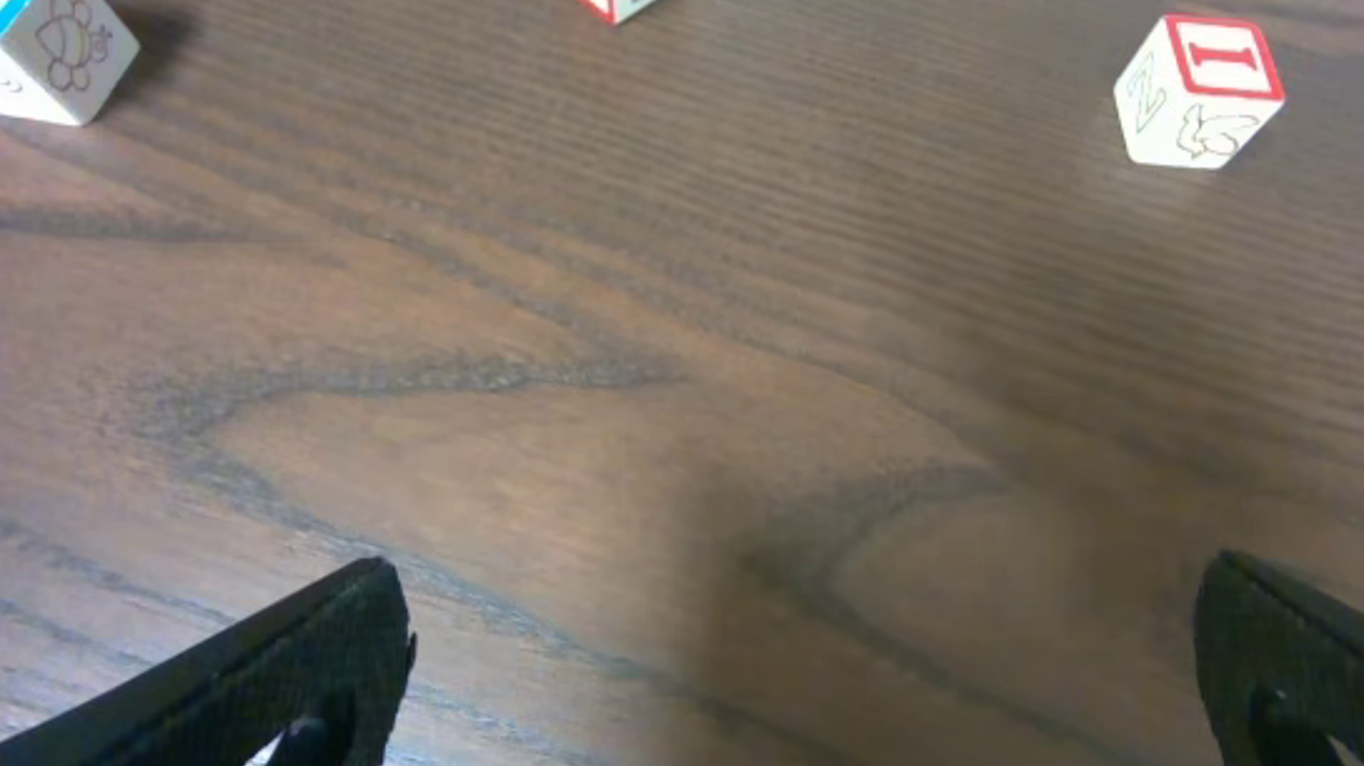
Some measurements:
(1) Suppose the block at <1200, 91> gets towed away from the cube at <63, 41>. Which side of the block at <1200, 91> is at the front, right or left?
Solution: right
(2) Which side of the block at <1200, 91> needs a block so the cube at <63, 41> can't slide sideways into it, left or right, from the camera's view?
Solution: left
